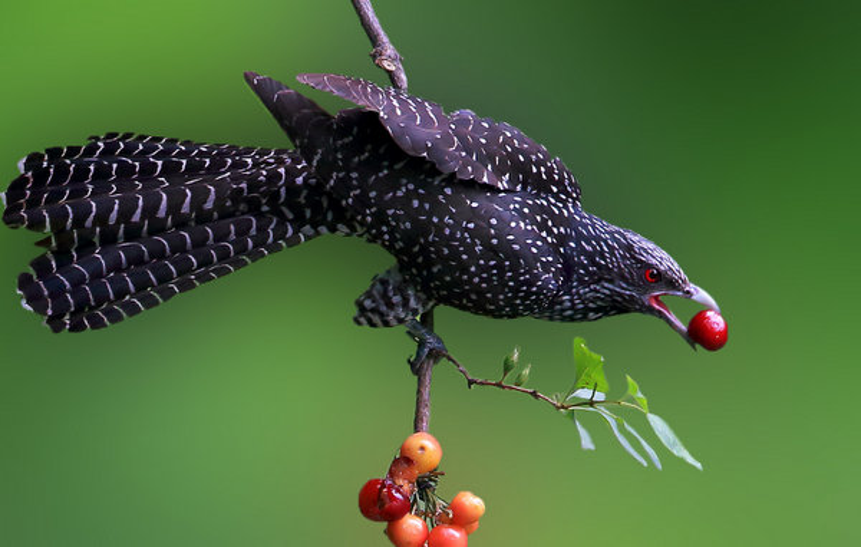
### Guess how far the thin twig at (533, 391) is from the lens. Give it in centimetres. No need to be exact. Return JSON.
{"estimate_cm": 83}

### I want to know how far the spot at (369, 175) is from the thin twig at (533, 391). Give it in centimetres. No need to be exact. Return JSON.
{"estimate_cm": 17}

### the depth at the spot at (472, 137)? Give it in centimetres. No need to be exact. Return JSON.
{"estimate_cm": 90}

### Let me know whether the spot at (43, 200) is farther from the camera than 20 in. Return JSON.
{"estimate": true}

